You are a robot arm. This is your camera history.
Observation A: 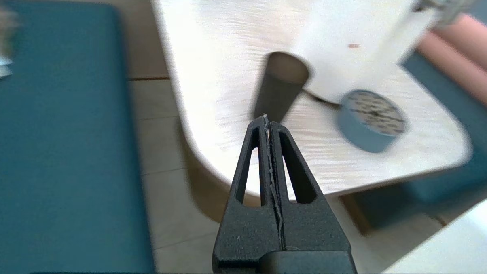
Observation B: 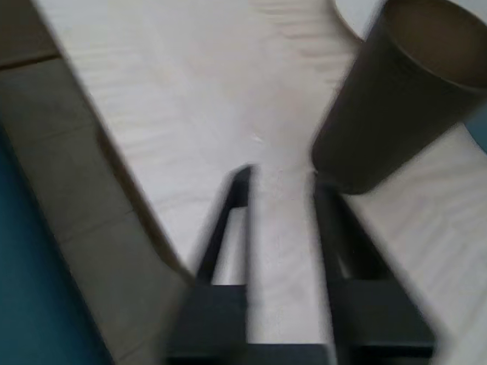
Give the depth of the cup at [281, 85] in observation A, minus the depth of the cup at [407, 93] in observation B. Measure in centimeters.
20.1
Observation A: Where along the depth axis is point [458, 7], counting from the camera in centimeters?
35.9
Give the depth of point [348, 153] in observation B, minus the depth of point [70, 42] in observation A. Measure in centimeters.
-75.4
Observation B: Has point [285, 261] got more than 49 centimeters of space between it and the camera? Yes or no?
no
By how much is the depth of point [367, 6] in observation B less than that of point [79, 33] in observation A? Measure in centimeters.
69.2
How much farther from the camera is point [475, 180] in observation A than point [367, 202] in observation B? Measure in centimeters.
73.0
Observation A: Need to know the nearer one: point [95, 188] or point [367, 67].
point [367, 67]
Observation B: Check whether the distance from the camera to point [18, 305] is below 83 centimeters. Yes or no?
yes
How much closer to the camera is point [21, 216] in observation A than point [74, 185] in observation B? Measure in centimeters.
51.5
